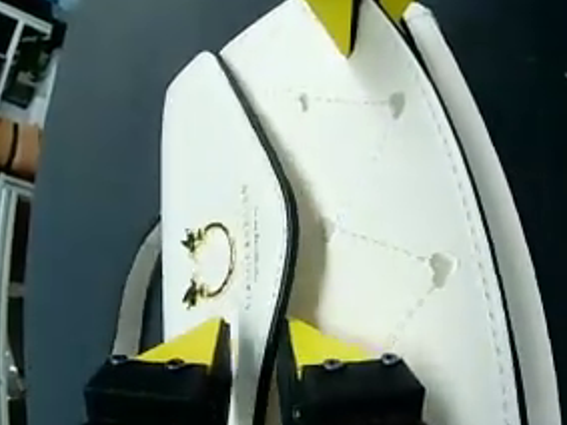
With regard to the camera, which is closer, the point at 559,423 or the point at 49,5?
the point at 559,423

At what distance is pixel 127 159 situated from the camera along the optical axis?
1.050 ft

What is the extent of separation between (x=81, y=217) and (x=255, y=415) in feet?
0.99

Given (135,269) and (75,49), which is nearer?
(135,269)

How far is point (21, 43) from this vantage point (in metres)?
3.04

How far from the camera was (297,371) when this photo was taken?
0.283ft

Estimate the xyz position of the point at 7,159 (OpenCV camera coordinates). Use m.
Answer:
(-0.676, -0.118, 0.876)

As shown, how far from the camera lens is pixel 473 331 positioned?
91mm

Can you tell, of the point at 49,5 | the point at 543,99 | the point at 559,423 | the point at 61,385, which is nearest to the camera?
the point at 559,423

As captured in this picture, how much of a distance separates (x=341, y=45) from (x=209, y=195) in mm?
73

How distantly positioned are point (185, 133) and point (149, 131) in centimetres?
13.9

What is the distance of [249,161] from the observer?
146 mm

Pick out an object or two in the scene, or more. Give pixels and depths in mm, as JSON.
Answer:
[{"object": "gold clasp", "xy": [203, 267], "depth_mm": 150}]

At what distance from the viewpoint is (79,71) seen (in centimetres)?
47.7

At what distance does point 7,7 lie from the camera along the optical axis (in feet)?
9.09

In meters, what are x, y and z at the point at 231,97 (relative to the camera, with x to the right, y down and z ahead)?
(-0.020, -0.046, 0.163)

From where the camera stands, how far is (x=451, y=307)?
96mm

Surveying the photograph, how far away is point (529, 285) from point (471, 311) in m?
0.04
